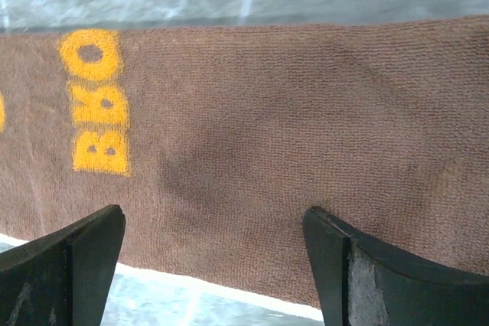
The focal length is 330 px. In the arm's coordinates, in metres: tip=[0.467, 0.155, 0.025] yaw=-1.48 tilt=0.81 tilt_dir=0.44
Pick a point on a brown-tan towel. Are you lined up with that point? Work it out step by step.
Brown-tan towel: at (216, 128)
Going straight down, the gripper lands at: (227, 205)
Gap right in the picture ≈ -0.005 m
Gap up in the picture ≈ 0.039 m
Picture right, in the arm's axes = (cos(yaw), sin(yaw)) = (cos(-1.48), sin(-1.48)) = (0.091, -0.996)
Picture up, in the arm's axes = (-sin(yaw), cos(yaw)) = (0.996, 0.091)
Move = gap right * picture right + gap up * picture up = -0.005 * (0.091, -0.996) + 0.039 * (0.996, 0.091) = (0.038, 0.009) m
Goal = tip + move = (0.467, 0.155) + (0.038, 0.009) = (0.505, 0.164) m
Length of the move = sqrt(0.038^2 + 0.009^2) = 0.039 m
Lined up (within 0.02 m)? 0.039 >= 0.02, so no
